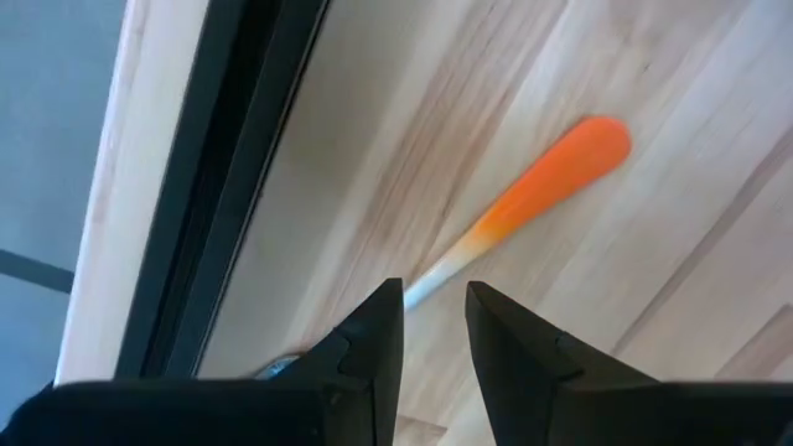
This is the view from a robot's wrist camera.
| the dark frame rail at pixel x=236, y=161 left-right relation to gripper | left |
